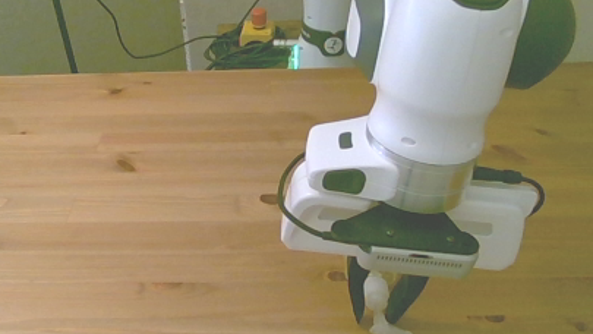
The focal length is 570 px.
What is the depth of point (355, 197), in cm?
44.7
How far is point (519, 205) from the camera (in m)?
0.450
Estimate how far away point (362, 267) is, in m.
0.508
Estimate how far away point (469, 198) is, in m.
0.451
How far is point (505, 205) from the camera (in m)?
0.450
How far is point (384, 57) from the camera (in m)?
0.406
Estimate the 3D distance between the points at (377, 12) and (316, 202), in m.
0.158
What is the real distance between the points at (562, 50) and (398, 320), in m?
0.279
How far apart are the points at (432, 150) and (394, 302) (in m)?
0.203
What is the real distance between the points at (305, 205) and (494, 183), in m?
0.151
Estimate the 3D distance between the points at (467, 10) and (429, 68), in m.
0.042
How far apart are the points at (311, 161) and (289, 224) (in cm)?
6.7
